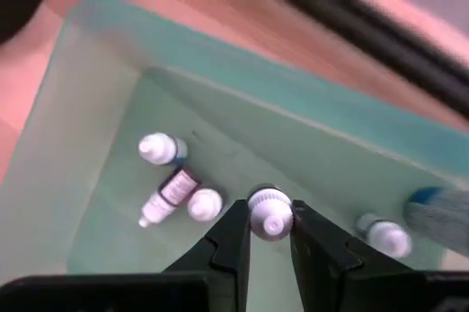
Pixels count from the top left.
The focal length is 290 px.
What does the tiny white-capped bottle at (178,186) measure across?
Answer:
1.6 centimeters
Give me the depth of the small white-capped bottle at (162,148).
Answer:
16.5 centimeters
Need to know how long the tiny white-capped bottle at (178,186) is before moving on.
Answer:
5.0 centimeters
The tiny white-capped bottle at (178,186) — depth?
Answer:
18.5 centimeters
